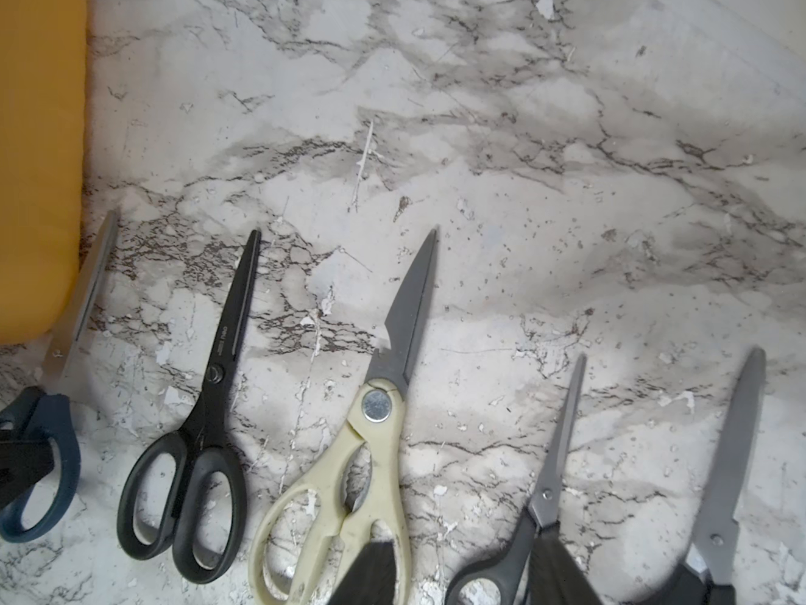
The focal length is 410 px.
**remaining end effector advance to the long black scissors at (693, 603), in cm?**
4.9 cm

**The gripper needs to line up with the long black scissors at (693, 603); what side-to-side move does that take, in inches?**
right: 4.1 in

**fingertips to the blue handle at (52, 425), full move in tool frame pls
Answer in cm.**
left: 20.0 cm, down: 4.1 cm and forward: 9.9 cm

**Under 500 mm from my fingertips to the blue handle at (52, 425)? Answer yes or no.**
yes

